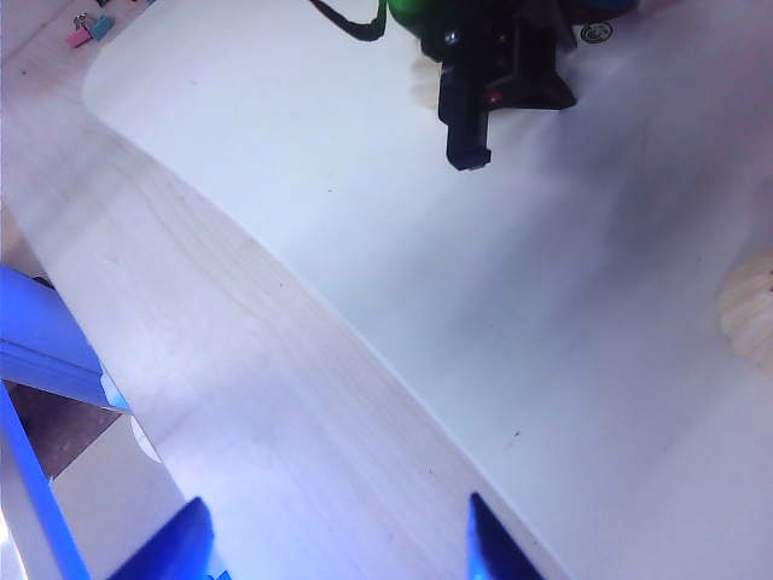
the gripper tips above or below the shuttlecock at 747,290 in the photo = below
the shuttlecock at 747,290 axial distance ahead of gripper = 151 mm
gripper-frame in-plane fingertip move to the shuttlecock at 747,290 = 164 mm to the right, 48 mm down
